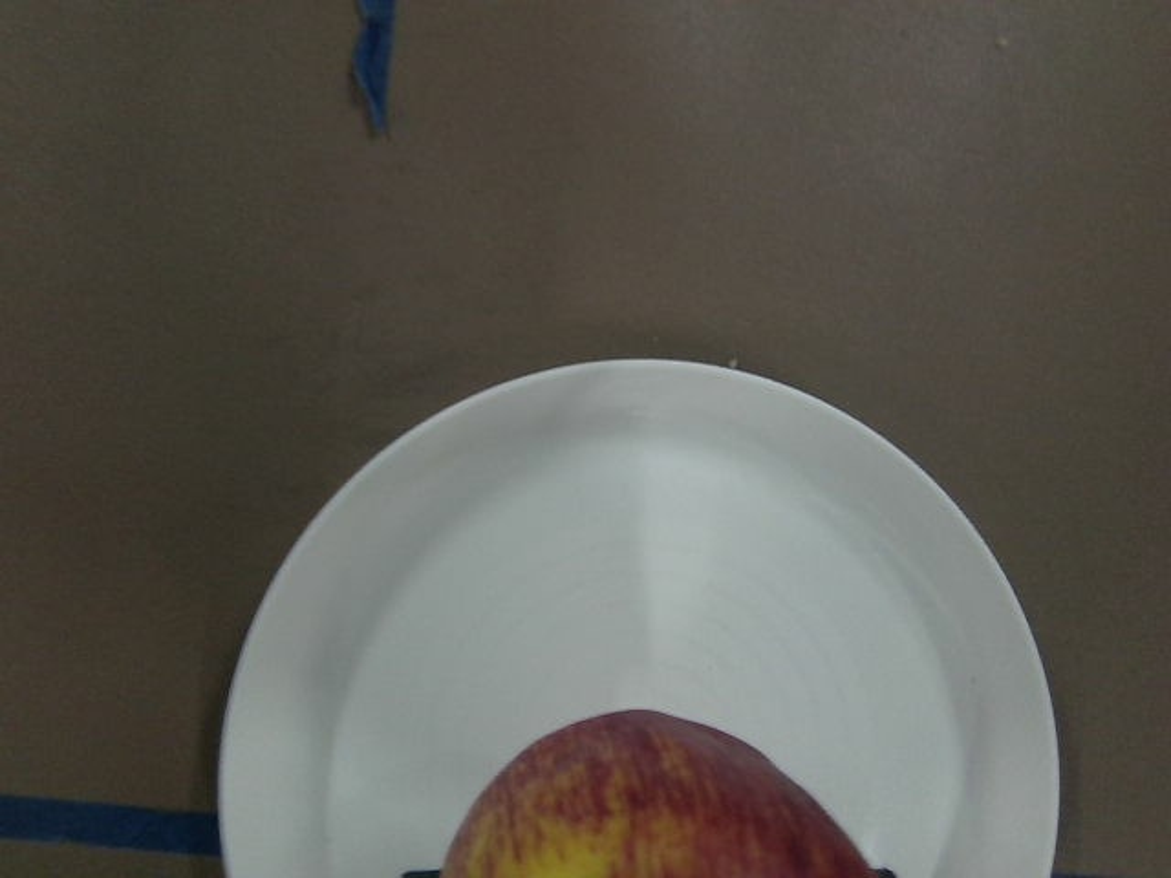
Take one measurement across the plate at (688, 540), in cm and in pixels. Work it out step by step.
Actual span ~ 17.3 cm
Opposite edges: (257, 619), (1023, 619)
Apparent span = 1023 - 257 = 766 px
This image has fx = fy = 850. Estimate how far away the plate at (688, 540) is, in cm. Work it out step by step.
Depth = focal length * actual span / apparent span = 850 * 17.3 / 766 = 19.2 cm
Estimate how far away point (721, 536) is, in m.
0.206
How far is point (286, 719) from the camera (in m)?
0.190
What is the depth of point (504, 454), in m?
0.198
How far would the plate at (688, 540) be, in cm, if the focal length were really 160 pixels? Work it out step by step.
Depth = focal length * actual span / apparent span = 160 * 17.3 / 766 = 3.6 cm
